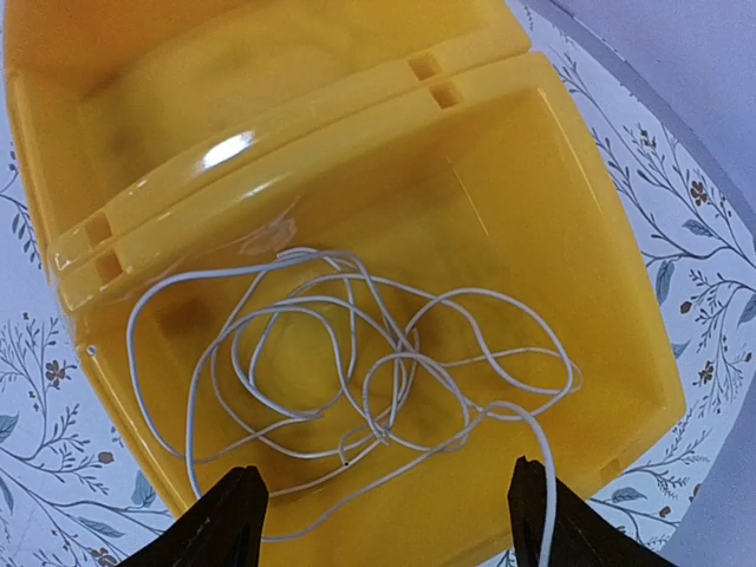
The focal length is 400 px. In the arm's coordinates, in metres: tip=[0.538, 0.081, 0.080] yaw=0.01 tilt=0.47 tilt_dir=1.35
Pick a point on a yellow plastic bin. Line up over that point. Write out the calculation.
Yellow plastic bin: pixel (497, 176)
Spot straight below the gripper: (364, 412)
Error right in the picture ≈ 0.046 m
Error up in the picture ≈ 0.090 m
Picture right, in the arm's axes = (cos(yaw), sin(yaw)) = (cos(0.01), sin(0.01)) = (1.000, 0.010)
Picture up, in the arm's axes = (-sin(yaw), cos(yaw)) = (-0.010, 1.000)
Move = error right × picture right + error up × picture up = 0.046 × (1.000, 0.010) + 0.090 × (-0.010, 1.000) = (0.045, 0.090) m
Goal = tip + move = (0.538, 0.081) + (0.045, 0.090) = (0.583, 0.171) m
Length of the move = √(0.045² + 0.090²) = 0.101 m
Already lined up (within 0.02 m)? 0.101 ≥ 0.02, so no
